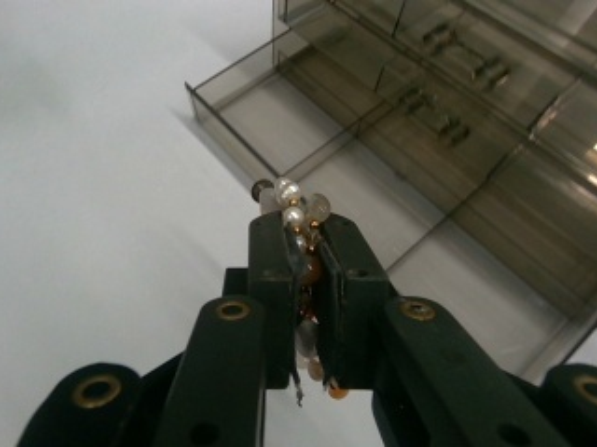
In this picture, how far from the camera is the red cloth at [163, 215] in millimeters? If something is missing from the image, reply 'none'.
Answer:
none
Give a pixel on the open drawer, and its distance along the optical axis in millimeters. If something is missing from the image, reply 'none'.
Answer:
[308, 121], 248 millimetres
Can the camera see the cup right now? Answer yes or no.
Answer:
No
